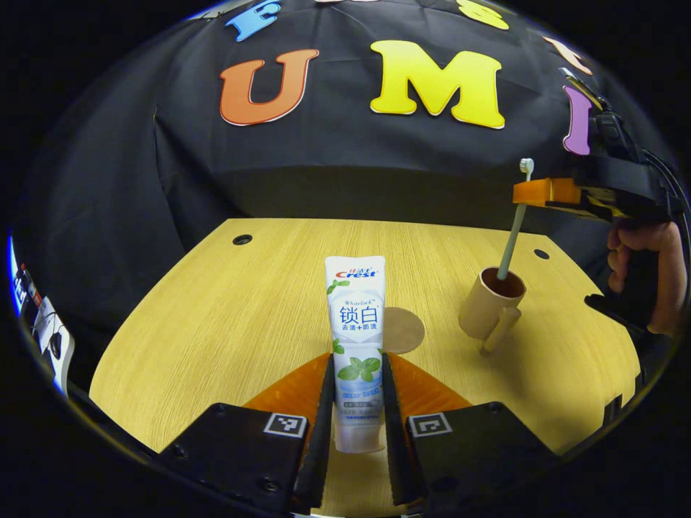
In this image, the depth of the upright white toothpaste tube at column 355, row 338 is roughly 4.7 inches.
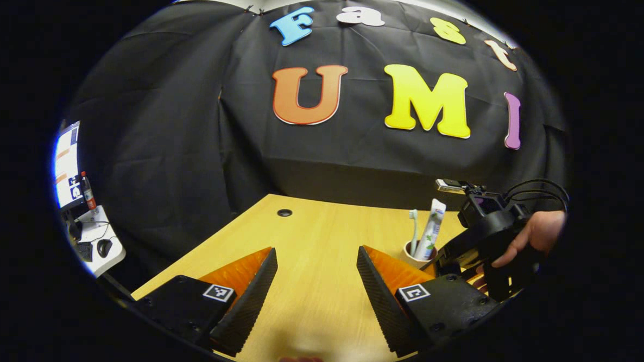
In this image, the depth of the spot at column 227, row 267 is roughly 3.9 inches.
